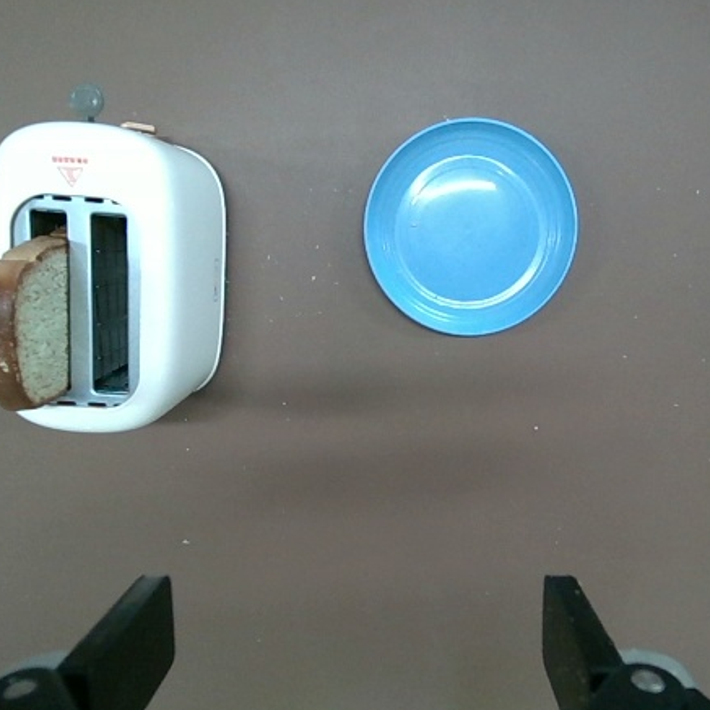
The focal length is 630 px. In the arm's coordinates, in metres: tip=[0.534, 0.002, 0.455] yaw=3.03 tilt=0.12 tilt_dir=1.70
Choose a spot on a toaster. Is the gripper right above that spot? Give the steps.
Toaster: pixel (137, 199)
Spot straight below the gripper: (376, 318)
Gap right in the picture ≈ -0.161 m
Gap up in the picture ≈ 0.113 m
Picture right, in the arm's axes = (cos(yaw), sin(yaw)) = (cos(3.03), sin(3.03)) = (-0.994, 0.111)
Picture up, in the arm's axes = (-sin(yaw), cos(yaw)) = (-0.111, -0.994)
Move = gap right × picture right + gap up × picture up = -0.161 × (-0.994, 0.111) + 0.113 × (-0.111, -0.994) = (0.147, -0.130) m
New position = tip + move = (0.534, 0.002) + (0.147, -0.130) = (0.681, -0.128) m
Distance to move = √(0.147² + (-0.130)²) = 0.196 m
Lined up (within 0.02 m)? 0.196 ≥ 0.02, so no
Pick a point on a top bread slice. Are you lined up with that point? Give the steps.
Top bread slice: pixel (25, 294)
Spot straight below the gripper: (376, 318)
Gap right in the picture ≈ -0.211 m
Gap up in the picture ≈ 0.055 m
Picture right, in the arm's axes = (cos(yaw), sin(yaw)) = (cos(3.03), sin(3.03)) = (-0.994, 0.111)
Picture up, in the arm's axes = (-sin(yaw), cos(yaw)) = (-0.111, -0.994)
Move = gap right × picture right + gap up × picture up = -0.211 × (-0.994, 0.111) + 0.055 × (-0.111, -0.994) = (0.204, -0.078) m
New position = tip + move = (0.534, 0.002) + (0.204, -0.078) = (0.738, -0.076) m
Distance to move = √(0.204² + (-0.078)²) = 0.218 m
Lined up (within 0.02 m)? 0.218 ≥ 0.02, so no
